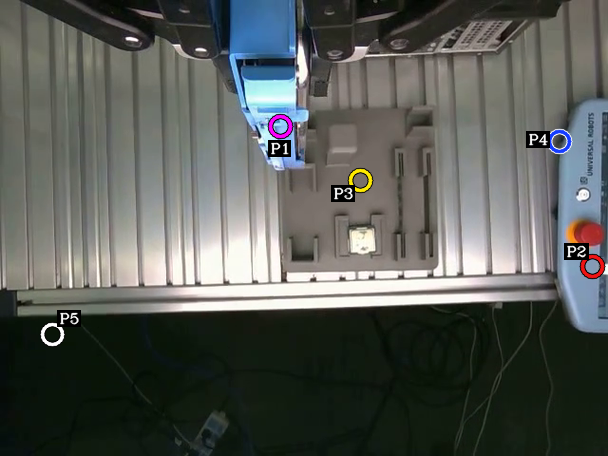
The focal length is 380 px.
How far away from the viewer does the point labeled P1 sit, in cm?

17 cm

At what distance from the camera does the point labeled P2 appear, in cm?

47 cm

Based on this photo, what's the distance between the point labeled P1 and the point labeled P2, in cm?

49 cm

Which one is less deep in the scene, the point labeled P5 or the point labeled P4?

the point labeled P4

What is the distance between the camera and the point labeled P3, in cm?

51 cm

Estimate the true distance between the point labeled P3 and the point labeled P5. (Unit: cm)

142 cm

